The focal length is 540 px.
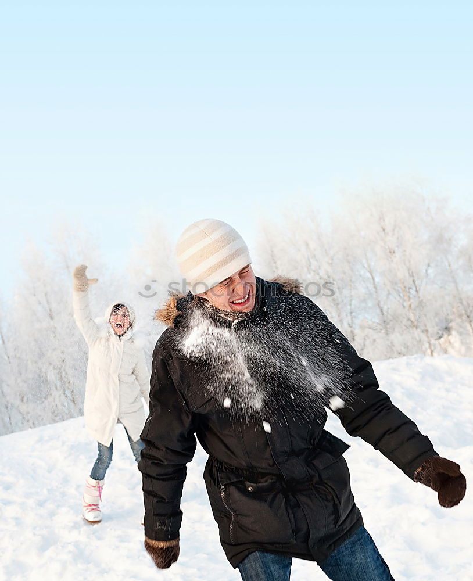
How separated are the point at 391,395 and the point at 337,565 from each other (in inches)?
258

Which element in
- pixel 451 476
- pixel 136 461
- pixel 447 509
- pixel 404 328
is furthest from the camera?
pixel 404 328

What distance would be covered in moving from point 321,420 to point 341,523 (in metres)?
0.37

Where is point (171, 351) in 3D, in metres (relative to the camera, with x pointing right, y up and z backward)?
(-0.25, -0.23, -2.08)

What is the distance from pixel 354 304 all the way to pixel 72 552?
23073mm

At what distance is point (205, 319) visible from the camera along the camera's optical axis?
2109 mm

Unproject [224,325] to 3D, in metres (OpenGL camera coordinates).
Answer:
(-0.05, -0.14, -2.09)

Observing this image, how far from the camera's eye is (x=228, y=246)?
7.14 feet

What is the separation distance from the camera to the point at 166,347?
2.10m

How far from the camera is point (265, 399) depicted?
200cm

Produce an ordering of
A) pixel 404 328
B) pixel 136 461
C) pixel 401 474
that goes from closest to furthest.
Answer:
pixel 401 474 < pixel 136 461 < pixel 404 328

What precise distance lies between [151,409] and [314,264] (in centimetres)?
2582

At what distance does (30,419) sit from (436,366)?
18774 mm

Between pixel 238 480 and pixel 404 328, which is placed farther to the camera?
pixel 404 328

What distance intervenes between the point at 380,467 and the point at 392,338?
2028 centimetres

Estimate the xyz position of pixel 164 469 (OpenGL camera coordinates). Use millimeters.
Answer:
(-268, -670, -2027)

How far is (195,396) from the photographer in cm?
200

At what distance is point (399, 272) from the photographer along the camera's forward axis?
2566cm

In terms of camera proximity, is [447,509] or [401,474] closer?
[447,509]

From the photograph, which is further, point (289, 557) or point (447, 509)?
point (447, 509)

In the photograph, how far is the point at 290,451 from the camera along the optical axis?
6.32 feet

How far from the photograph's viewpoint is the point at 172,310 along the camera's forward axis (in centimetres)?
219

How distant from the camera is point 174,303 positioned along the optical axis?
2.22 m
